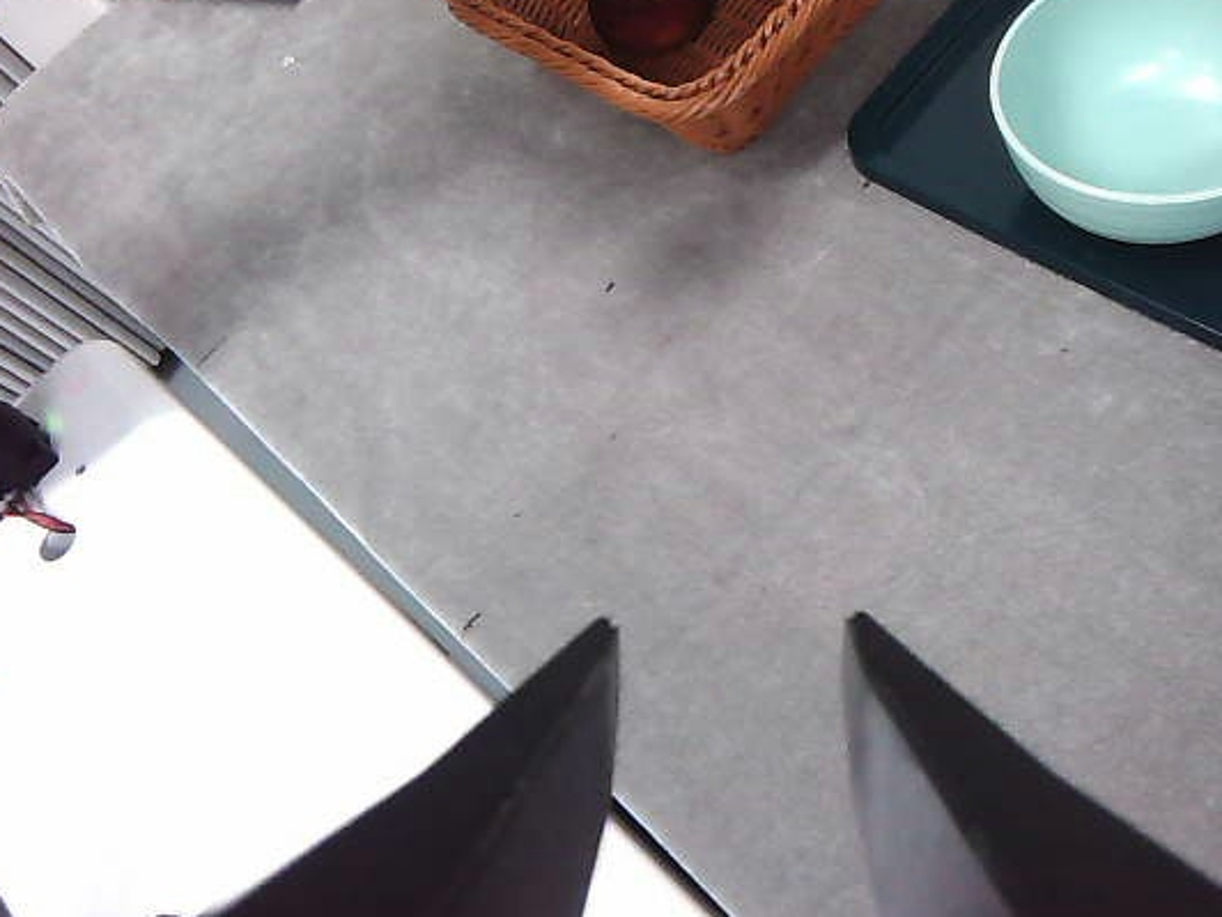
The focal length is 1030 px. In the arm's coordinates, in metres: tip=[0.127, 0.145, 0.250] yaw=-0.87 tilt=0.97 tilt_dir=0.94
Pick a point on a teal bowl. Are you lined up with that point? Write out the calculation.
Teal bowl: at (1174, 83)
Where the gripper would land if lowered vertically: (976, 900)
Error right in the picture ≈ 0.116 m
Error up in the picture ≈ 0.289 m
Picture right, in the arm's axes = (cos(yaw), sin(yaw)) = (cos(-0.87), sin(-0.87)) = (0.645, -0.764)
Picture up, in the arm's axes = (-sin(yaw), cos(yaw)) = (0.764, 0.645)
Move = error right * picture right + error up * picture up = 0.116 * (0.645, -0.764) + 0.289 * (0.764, 0.645) = (0.296, 0.098) m
New position = tip + move = (0.127, 0.145) + (0.296, 0.098) = (0.423, 0.243) m
Length of the move = sqrt(0.296^2 + 0.098^2) = 0.312 m
Lined up (within 0.02 m)? 0.312 >= 0.02, so no
